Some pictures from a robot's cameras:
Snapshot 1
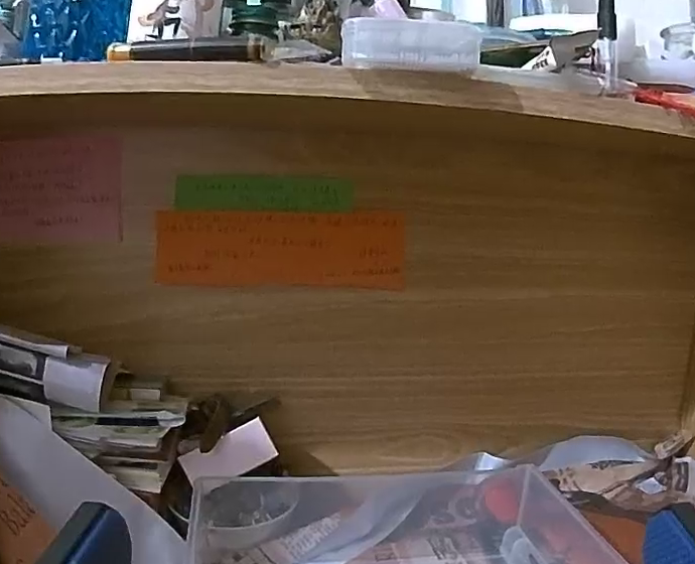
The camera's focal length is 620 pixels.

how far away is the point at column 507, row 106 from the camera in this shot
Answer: 292 mm
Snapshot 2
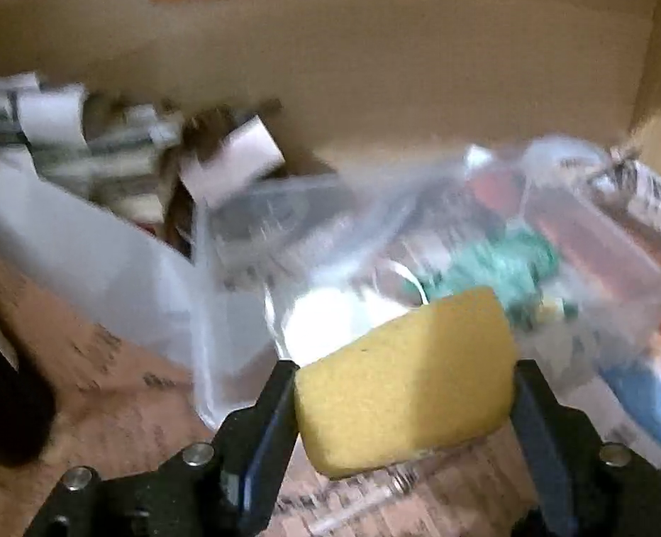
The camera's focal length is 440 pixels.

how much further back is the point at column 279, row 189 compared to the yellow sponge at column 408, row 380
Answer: 174 mm
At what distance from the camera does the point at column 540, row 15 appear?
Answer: 333 mm
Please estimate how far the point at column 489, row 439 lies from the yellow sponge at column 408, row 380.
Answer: 139 mm
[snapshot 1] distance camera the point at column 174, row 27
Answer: 290 mm
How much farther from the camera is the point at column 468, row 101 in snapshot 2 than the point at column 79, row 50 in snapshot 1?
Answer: 90 mm
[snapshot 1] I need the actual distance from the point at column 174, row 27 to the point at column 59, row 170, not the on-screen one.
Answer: 231 mm
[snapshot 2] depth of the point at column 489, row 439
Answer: 209 mm
